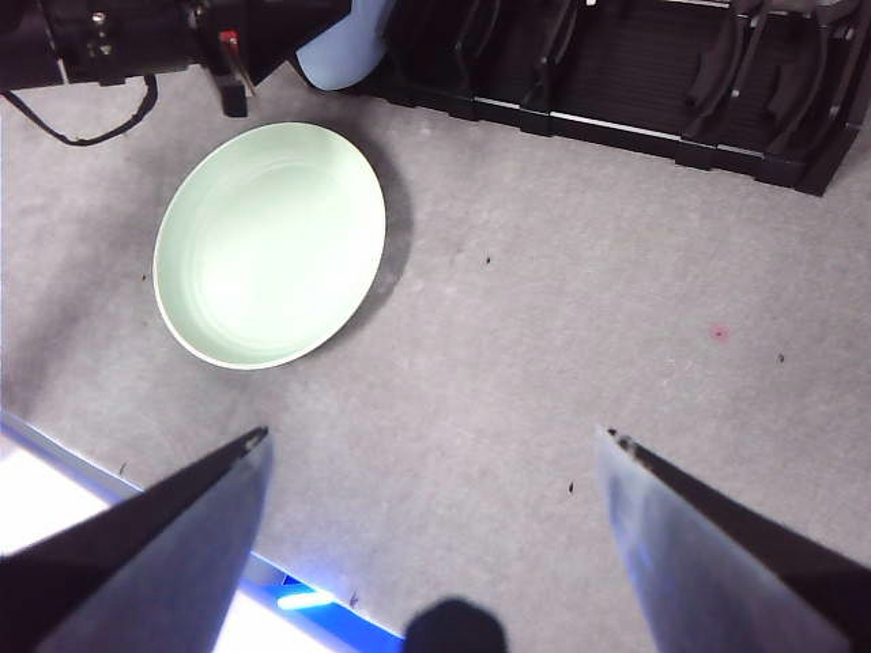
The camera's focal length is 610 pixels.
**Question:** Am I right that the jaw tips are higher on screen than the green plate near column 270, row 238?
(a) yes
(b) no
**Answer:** b

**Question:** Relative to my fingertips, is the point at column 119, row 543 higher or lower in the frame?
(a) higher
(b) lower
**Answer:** b

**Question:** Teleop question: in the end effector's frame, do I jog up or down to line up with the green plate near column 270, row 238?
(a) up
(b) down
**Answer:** b

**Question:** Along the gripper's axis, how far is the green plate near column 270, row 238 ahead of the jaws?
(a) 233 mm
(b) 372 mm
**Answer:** b

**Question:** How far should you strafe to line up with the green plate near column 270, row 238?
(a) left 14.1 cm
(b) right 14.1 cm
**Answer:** a

